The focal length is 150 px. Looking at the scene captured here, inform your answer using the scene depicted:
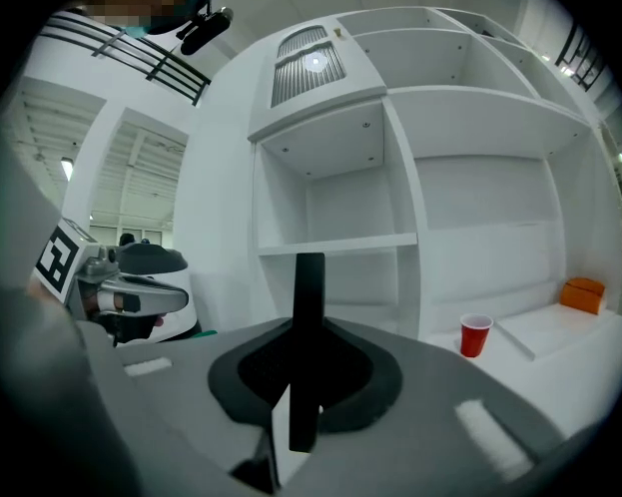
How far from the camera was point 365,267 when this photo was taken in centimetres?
43.5

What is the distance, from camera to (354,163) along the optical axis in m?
0.395

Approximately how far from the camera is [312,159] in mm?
374

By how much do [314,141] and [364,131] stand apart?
11.5cm

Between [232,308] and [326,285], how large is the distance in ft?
1.794

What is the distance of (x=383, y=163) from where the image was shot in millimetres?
387

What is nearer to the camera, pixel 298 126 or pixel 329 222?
pixel 298 126

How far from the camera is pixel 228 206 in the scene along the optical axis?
0.724m

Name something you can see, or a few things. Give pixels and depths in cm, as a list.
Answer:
- white shelf (333,243): 22.1 cm

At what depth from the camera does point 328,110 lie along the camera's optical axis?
0.225m

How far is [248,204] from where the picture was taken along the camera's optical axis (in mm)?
297

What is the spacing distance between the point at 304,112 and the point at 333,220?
1.016ft

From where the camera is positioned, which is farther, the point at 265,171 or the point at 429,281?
the point at 265,171

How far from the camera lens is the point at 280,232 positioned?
0.360 metres

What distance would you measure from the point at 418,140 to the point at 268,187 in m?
0.409

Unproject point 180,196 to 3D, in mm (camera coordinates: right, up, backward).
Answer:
(-1210, 481, -1092)

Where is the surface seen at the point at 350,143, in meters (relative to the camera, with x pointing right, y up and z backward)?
(0.096, 0.253, -0.311)

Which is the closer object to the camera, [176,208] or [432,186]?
[432,186]
